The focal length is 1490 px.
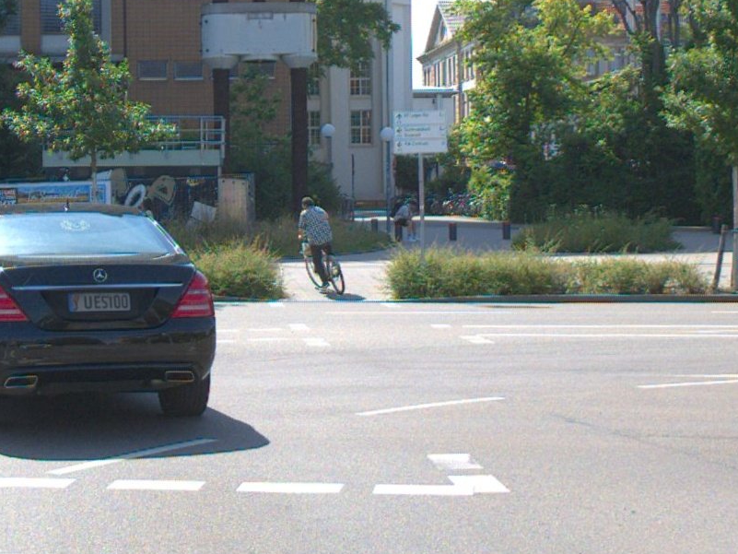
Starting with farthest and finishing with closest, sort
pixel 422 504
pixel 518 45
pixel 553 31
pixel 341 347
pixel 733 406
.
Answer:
pixel 553 31 > pixel 518 45 > pixel 341 347 > pixel 733 406 > pixel 422 504

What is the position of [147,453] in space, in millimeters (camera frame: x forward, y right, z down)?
(9046, -1344, 1028)

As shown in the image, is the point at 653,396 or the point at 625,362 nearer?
the point at 653,396

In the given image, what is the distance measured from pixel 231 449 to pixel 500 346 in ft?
26.3

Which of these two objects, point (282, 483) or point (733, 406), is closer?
point (282, 483)

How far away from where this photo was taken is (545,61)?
64.2 metres

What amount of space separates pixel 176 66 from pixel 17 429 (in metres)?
57.4

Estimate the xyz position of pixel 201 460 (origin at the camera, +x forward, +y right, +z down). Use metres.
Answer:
(8.83, -1.00, 1.03)

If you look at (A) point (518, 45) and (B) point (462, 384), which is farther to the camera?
(A) point (518, 45)

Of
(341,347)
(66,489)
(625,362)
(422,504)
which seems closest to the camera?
(422,504)

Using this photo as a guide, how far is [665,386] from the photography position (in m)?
12.6

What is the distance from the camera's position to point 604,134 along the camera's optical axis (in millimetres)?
59740

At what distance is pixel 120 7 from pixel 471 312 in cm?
4520

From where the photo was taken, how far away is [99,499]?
7639mm

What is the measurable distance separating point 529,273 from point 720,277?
4.88 meters

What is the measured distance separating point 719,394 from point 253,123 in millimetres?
43806

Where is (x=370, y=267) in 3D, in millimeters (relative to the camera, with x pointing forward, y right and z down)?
(33629, 23, -193)

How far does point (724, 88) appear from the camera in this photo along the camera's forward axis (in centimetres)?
2699

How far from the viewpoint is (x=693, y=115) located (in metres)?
27.7

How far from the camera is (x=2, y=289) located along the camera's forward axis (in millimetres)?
9255

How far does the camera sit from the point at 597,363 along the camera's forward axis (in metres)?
14.8

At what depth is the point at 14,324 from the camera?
9.08 m

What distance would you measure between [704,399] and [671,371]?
236 cm
